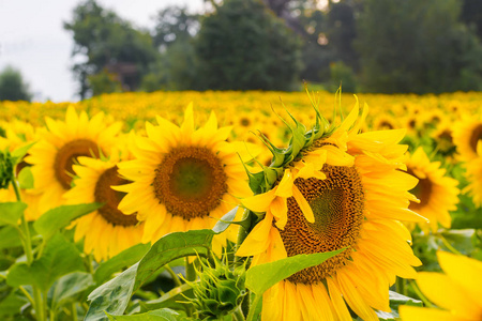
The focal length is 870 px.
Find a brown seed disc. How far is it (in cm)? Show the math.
Location: (328, 220)
Opposite edges: (303, 283), (345, 166)
Size in pixels = √((345 − 303)² + (283 − 166)²) = 124 px
True size ≈ 14.0 cm
Distance = focal length × true size / size in pixels = 870 × 14.0 / 124 = 98.2 cm
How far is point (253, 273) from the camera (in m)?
0.830
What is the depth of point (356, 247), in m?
0.994
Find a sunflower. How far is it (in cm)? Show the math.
Location: (182, 178)
Opposite edges: (126, 213), (231, 143)
Size in pixels = √((231 − 126)² + (213 − 143)²) = 126 px
True size ≈ 18.9 cm
Distance = focal length × true size / size in pixels = 870 × 18.9 / 126 = 130.5 cm
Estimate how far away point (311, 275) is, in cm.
96.4
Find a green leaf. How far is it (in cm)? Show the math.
Location: (282, 270)
Opposite edges: (245, 284), (343, 248)
Size in pixels = √((343 − 245)² + (284 − 248)²) = 104 px
True size ≈ 9.9 cm
Distance = focal length × true size / size in pixels = 870 × 9.9 / 104 = 82.8 cm
